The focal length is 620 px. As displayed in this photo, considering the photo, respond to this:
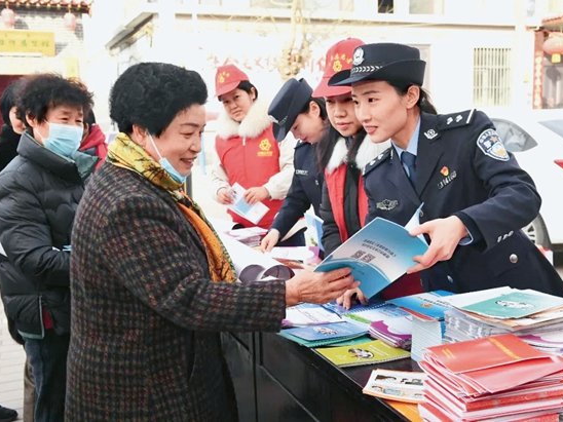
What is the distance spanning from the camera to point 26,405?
110 inches

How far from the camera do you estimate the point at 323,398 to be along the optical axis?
5.30 ft

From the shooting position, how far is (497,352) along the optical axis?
3.91 feet

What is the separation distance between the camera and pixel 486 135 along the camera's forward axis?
1.83m

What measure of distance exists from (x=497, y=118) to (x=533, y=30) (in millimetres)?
8084

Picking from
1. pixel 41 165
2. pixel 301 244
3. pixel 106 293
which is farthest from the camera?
pixel 301 244

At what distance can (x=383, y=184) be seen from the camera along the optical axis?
200 centimetres

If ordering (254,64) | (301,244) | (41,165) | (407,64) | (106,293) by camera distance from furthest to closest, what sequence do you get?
(254,64) → (301,244) → (41,165) → (407,64) → (106,293)

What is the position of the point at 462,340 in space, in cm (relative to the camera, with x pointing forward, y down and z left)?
(138, 29, -41)

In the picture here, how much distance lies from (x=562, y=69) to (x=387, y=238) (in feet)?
46.6

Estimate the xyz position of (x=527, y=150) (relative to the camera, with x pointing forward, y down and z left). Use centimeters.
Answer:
(542, -54, -217)

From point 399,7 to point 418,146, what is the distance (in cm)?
1065

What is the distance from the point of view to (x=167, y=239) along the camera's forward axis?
142cm

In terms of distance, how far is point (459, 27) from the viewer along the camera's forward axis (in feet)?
38.9

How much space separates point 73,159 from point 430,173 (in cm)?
145

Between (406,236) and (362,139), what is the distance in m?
1.02

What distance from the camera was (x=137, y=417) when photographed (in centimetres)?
151

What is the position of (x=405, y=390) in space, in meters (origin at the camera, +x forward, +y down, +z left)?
(1.35, 0.40, -0.27)

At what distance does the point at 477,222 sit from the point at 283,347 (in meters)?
0.68

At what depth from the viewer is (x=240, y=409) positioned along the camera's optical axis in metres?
2.30

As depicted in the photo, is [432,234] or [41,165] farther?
[41,165]

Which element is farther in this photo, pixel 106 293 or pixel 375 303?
pixel 375 303

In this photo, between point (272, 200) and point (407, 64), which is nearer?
point (407, 64)
